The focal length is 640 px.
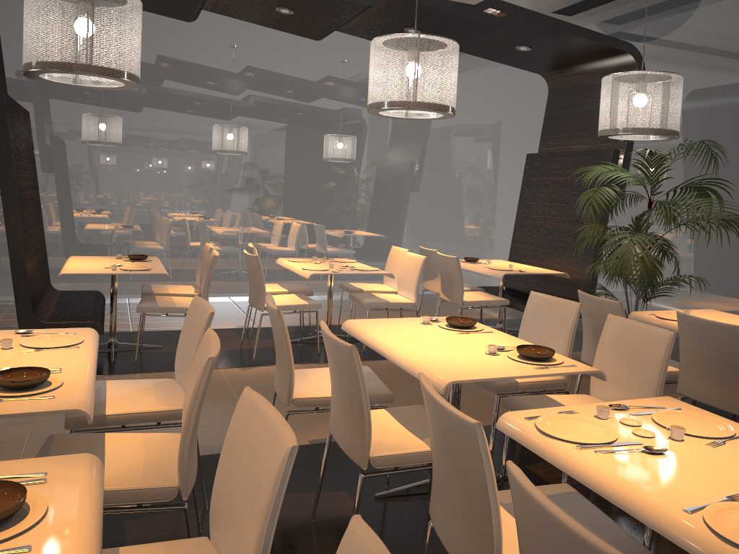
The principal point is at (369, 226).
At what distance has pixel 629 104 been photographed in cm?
506

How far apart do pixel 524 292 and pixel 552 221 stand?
0.84m

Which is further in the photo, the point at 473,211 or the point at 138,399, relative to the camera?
the point at 473,211

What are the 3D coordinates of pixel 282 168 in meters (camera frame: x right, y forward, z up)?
(-1.10, 8.06, 0.74)

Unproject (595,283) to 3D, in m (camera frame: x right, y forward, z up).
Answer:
(2.22, 6.27, -0.56)

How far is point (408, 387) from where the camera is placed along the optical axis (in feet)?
15.5

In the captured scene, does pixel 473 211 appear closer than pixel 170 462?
No

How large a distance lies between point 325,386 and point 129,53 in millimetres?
2180

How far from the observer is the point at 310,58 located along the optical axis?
26.6 feet

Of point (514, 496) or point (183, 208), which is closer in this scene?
point (514, 496)

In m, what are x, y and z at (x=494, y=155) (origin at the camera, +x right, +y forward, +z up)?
(1.81, 9.21, 1.03)

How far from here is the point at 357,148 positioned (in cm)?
842

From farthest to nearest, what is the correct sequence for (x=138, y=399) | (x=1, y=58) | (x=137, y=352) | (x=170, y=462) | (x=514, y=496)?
(x=1, y=58), (x=137, y=352), (x=138, y=399), (x=170, y=462), (x=514, y=496)

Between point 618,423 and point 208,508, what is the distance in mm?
1795

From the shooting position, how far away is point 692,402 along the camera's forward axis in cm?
381

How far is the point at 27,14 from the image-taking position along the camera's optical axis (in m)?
3.48

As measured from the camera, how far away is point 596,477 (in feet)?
5.49

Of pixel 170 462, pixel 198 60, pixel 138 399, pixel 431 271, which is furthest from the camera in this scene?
pixel 198 60

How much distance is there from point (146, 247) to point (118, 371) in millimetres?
3002

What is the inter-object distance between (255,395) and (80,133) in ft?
21.0

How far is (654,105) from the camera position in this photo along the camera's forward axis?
16.4 ft

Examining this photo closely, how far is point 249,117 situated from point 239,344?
3221mm

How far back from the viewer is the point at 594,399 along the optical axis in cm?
314
